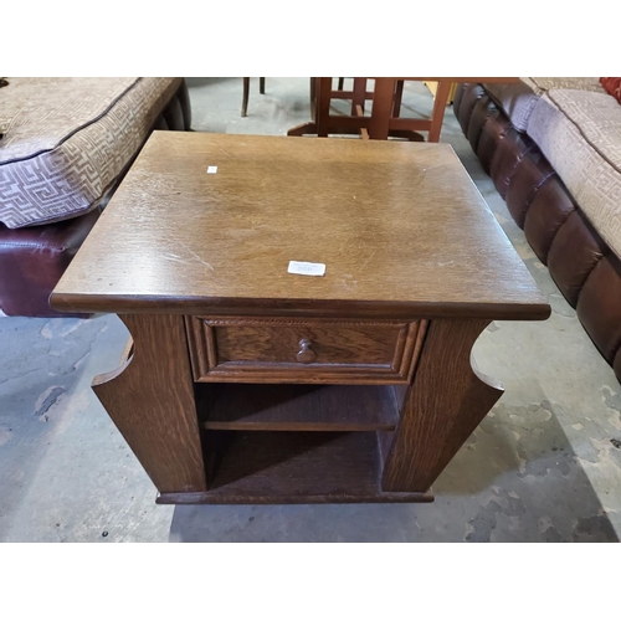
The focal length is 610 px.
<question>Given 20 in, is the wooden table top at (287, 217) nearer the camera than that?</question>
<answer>No.</answer>
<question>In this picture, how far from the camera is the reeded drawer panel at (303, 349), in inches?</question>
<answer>31.5</answer>
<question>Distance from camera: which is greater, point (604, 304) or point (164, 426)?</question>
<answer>point (604, 304)</answer>
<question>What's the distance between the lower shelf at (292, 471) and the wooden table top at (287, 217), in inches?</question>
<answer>17.3</answer>
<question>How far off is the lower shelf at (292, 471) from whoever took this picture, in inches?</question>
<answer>41.2</answer>
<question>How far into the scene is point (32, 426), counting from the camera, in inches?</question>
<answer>45.3</answer>
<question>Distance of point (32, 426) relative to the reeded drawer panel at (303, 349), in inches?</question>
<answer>25.3</answer>
